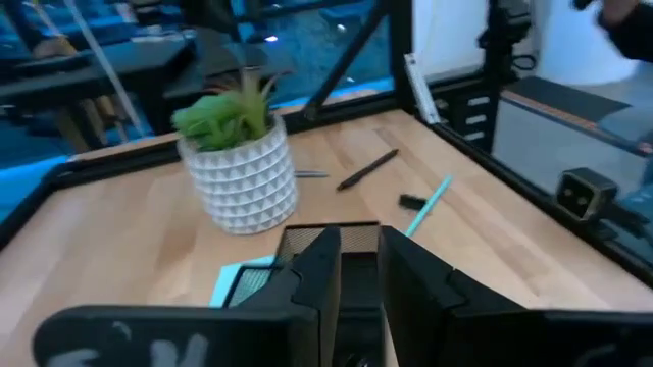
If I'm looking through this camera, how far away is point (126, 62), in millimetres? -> 864 mm
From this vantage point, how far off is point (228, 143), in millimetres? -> 382 mm
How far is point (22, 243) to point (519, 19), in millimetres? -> 923 mm
